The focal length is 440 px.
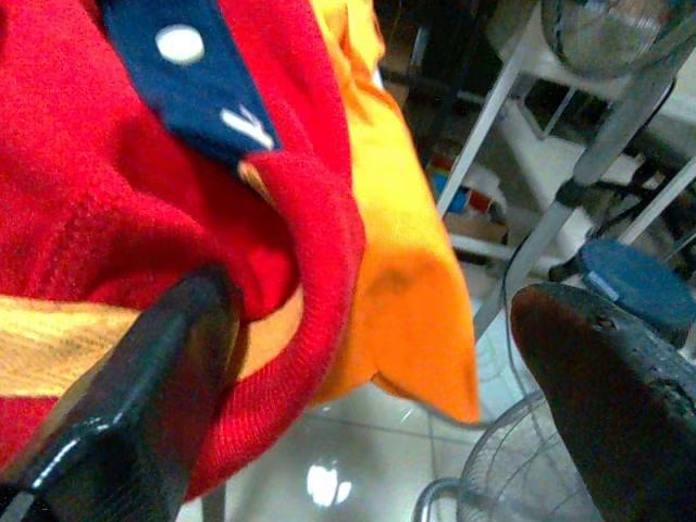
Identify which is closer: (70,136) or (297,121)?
(70,136)

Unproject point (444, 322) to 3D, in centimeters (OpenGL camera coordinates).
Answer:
(3.1, -2.2, -14.0)

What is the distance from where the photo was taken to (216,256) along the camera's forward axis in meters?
0.099

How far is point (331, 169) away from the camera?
130 mm

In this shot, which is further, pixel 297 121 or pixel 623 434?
pixel 297 121

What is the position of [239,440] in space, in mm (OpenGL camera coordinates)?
(-21, -37, -87)

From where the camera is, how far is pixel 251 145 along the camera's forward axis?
100mm

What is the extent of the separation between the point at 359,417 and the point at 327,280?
2.907ft

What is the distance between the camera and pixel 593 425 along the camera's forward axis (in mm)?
76

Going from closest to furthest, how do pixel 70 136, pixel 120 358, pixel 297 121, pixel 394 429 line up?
pixel 120 358
pixel 70 136
pixel 297 121
pixel 394 429

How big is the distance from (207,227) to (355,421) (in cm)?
87.1

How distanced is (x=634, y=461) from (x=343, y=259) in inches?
2.25

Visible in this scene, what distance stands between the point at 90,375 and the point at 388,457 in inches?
35.62

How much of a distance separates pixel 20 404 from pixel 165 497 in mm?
41

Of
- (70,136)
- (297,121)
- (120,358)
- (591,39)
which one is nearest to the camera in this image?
(120,358)

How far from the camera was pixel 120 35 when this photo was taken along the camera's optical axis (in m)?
0.128

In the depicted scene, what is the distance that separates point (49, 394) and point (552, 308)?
0.101 meters

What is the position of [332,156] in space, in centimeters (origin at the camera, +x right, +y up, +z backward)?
(-0.4, 3.0, -13.2)

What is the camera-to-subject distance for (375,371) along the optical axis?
139mm

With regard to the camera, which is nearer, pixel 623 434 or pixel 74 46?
pixel 623 434

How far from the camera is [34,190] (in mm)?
81

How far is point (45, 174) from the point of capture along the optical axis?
3.15 inches

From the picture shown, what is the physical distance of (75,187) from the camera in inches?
3.14
